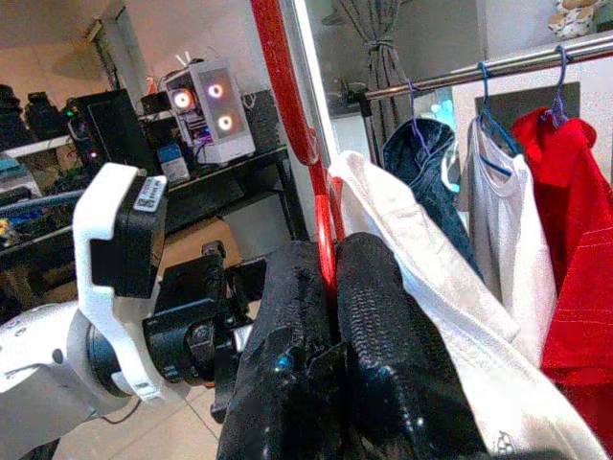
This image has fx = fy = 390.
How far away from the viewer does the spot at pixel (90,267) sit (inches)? Somewhere near 5.7in.
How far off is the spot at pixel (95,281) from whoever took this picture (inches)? Estimated at 5.8in.
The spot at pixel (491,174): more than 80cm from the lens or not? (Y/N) N
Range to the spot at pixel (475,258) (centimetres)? The depth is 67.0cm.
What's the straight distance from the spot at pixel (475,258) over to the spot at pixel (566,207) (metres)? They're about 0.198m apart.
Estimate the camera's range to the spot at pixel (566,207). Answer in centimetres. Maybe 49.3cm.
